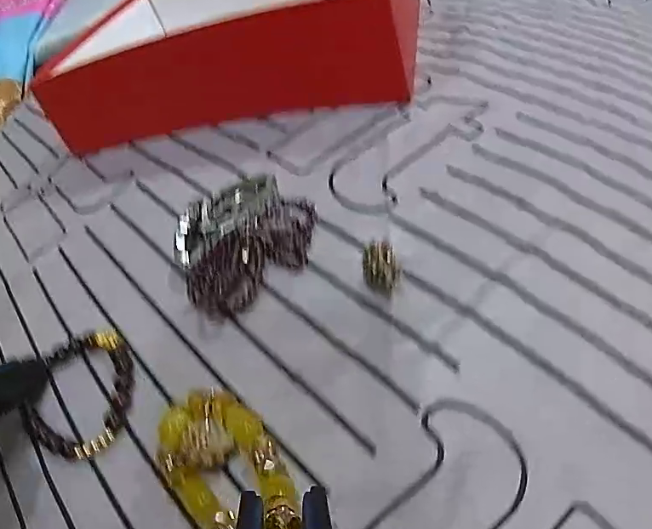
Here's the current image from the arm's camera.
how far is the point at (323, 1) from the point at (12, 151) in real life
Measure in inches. ~12.0 inches
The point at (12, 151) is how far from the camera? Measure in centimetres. It's 38.7 centimetres away.
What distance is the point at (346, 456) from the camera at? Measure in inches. Close to 5.8 inches.
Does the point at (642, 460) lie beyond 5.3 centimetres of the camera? yes
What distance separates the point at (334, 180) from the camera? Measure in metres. Its depth is about 0.238 metres.
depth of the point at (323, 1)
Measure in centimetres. Its depth is about 23.1 centimetres.
